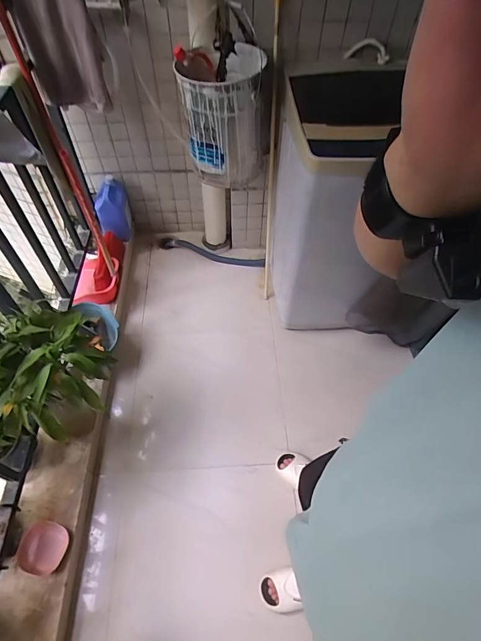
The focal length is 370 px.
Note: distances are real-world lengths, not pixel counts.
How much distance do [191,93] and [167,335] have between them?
0.92 m

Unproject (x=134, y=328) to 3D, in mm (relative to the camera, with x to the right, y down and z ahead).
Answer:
(-461, 36, 1616)

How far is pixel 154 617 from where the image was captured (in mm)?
1070

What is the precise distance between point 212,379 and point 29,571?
33.76 inches

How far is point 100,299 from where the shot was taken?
1545mm

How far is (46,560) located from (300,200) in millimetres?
1290

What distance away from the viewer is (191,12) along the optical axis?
119.5cm

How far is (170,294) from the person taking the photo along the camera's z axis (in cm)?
176.2

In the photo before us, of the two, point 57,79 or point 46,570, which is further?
point 57,79

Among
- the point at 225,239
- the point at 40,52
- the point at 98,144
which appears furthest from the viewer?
the point at 225,239

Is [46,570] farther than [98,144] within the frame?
No

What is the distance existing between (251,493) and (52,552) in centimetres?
62.0

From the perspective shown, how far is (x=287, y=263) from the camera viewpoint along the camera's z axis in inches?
54.84

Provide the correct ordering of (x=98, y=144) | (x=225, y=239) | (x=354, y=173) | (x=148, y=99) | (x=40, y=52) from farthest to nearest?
(x=225, y=239), (x=98, y=144), (x=148, y=99), (x=40, y=52), (x=354, y=173)

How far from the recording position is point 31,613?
101.1 centimetres

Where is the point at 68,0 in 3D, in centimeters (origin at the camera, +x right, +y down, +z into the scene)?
(-49.3, -91.8, 106.8)

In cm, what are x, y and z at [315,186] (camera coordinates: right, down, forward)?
(21.1, -37.5, 104.3)

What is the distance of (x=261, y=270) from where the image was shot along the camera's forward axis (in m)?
1.85

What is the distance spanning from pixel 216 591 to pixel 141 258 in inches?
55.18

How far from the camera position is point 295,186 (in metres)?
1.07

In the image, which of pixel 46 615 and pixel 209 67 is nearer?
pixel 46 615

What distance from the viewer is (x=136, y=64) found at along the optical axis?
4.234ft

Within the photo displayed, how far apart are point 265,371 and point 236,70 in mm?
1135
